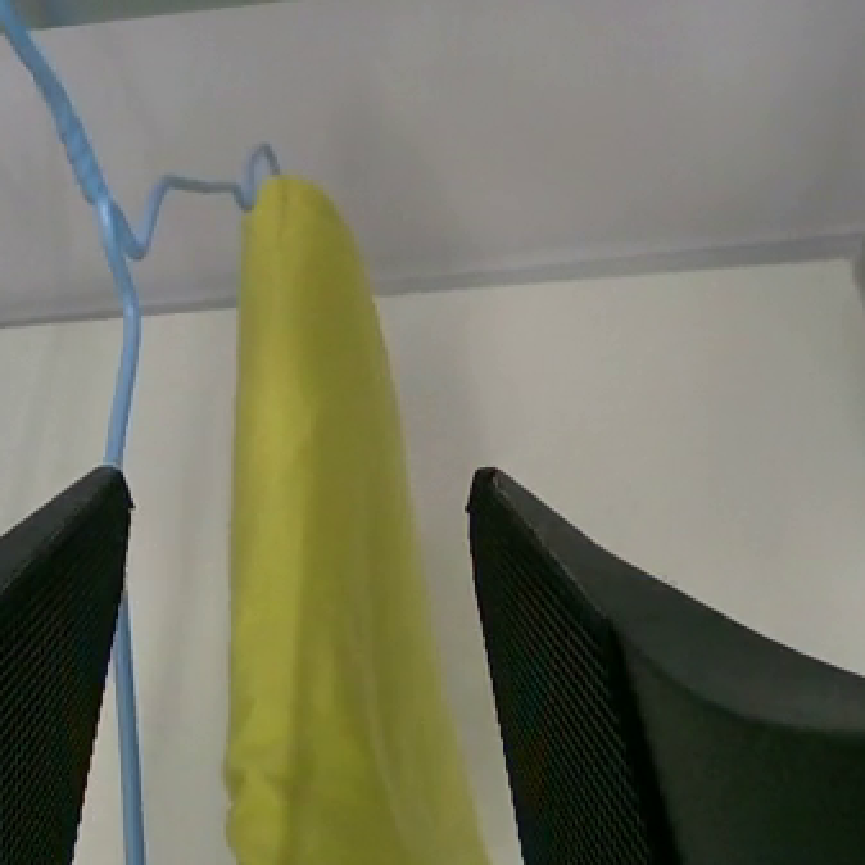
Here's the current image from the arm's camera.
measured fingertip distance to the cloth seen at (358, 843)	156 millimeters.
